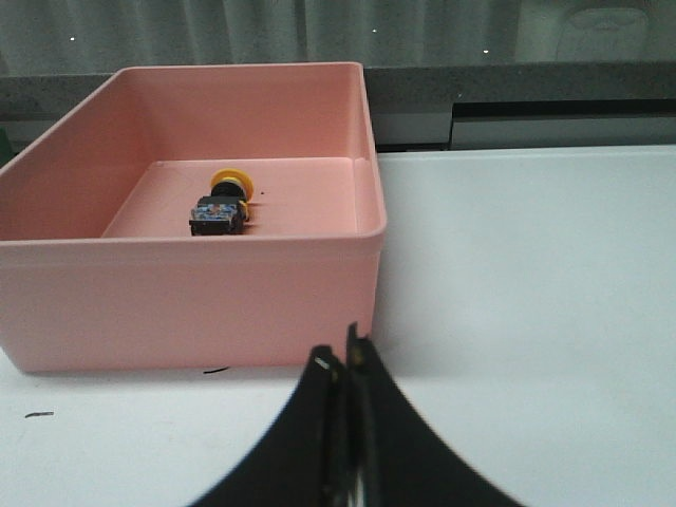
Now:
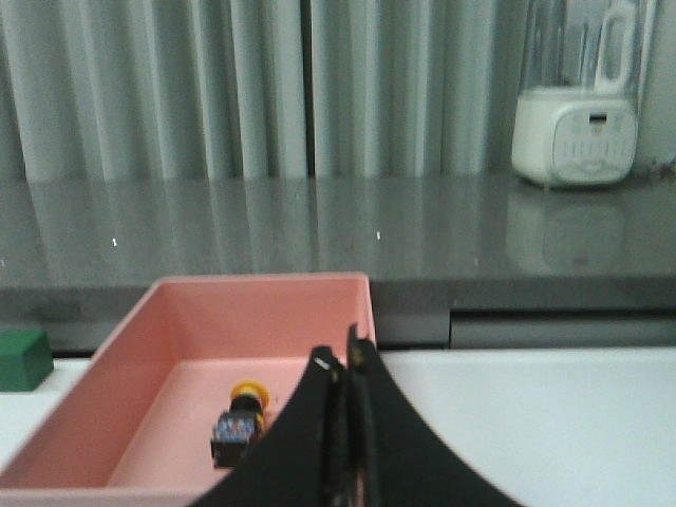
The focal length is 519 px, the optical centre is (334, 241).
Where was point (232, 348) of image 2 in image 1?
[213, 147]
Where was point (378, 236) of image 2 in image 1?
[374, 30]
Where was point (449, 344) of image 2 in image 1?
[449, 145]
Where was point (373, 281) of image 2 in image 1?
[368, 70]
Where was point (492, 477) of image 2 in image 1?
[489, 260]
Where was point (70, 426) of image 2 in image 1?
[27, 199]
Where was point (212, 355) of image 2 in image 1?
[192, 156]
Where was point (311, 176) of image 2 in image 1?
out of view
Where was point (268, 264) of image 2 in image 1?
[248, 55]
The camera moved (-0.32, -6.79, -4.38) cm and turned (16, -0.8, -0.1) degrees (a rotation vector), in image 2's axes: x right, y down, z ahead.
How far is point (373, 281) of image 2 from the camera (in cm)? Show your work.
Match in image 1: (368, 70)
Lens distortion: small
Without the rotation = (368, 70) rotated by (-16, 0.8, 0.1) degrees = (374, 221)
Parallax in y = 221 - 281 = -60 px
Pixels from centre = 221 - 241 = -20 px
Depth = (focal length * move down - pixels from centre * move ahead) / parallax = (519 * (-6.79) - (-20) * (-4.38)) / (-60) = (-3524.01 - 87.6) / (-60) = -3611.61 / (-60) = 60.2 cm
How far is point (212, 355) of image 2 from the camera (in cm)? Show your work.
Match in image 1: (192, 156)
Lens distortion: small
Without the rotation = (192, 156) rotated by (-16, 0.8, 0.1) degrees = (201, 302)
Parallax in y = 302 - 355 = -53 px
Pixels from centre = 302 - 241 = 61 px
Depth = (focal length * move down - pixels from centre * move ahead) / parallax = (519 * (-6.79) - 61 * (-4.38)) / (-53) = (-3524.01 - (-267.18)) / (-53) = -3256.83 / (-53) = 61.4 cm
